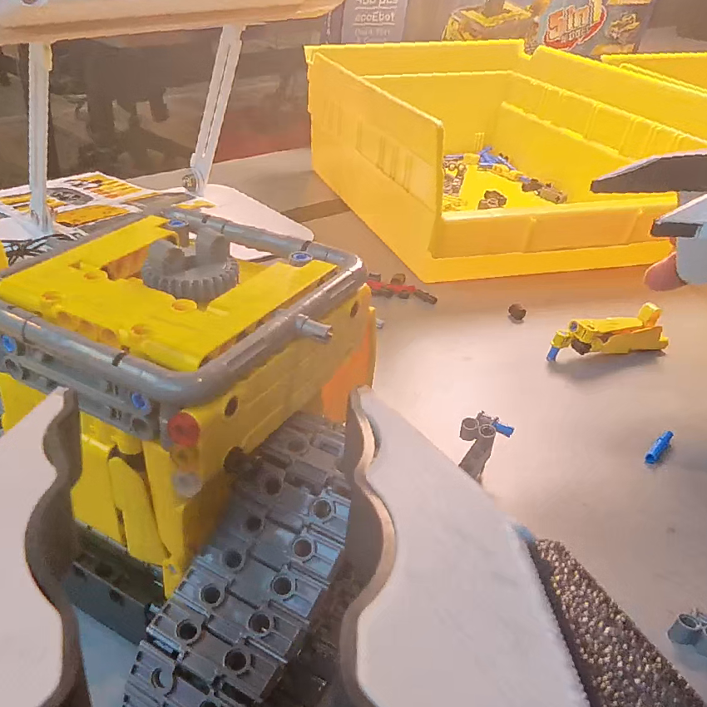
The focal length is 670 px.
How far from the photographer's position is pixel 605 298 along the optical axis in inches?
19.42

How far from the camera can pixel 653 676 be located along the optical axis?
77 mm

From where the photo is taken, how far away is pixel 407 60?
68.7 centimetres

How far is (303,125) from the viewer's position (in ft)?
2.612

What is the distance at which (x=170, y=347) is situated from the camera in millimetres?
159

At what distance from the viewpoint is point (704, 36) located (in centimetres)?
110.6

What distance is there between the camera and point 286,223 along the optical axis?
0.559 meters

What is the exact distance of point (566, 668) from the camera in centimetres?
7.6

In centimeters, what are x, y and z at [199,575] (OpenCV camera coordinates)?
(-4.4, 6.2, 17.4)

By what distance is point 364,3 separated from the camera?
69.7 centimetres
